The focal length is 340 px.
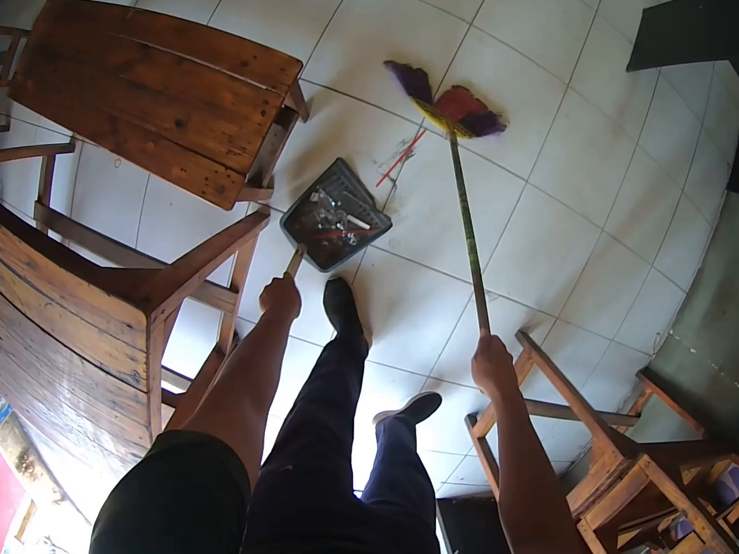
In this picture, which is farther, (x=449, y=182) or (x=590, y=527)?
(x=449, y=182)

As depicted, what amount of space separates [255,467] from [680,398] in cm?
184.1

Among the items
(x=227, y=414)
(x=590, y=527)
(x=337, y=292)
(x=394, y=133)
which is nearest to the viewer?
(x=227, y=414)

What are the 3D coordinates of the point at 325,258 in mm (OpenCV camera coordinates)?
(-137, -56, 1056)

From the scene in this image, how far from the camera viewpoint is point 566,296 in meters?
1.199

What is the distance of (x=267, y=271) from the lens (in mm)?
1093

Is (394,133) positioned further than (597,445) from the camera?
Yes

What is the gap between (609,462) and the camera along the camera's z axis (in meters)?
0.597

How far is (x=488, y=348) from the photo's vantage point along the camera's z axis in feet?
1.701

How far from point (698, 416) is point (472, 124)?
164.0 cm

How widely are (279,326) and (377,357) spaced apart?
0.776 meters

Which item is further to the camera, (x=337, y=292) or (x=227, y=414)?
(x=337, y=292)

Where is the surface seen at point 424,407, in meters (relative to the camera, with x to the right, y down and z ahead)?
(0.200, 0.502, 1.229)

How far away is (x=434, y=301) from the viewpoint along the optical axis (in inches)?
46.80

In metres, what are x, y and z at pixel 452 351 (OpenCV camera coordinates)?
(0.318, 0.289, 1.268)

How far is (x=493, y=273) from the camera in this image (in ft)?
3.788

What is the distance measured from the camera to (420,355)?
1257 mm

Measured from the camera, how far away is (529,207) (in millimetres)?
1070

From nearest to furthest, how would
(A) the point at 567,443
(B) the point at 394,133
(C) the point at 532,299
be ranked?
(B) the point at 394,133 < (C) the point at 532,299 < (A) the point at 567,443

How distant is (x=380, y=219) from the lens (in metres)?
1.043

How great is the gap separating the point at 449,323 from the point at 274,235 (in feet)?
2.271

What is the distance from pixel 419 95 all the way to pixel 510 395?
33.37 inches

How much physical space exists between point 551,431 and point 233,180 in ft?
5.964
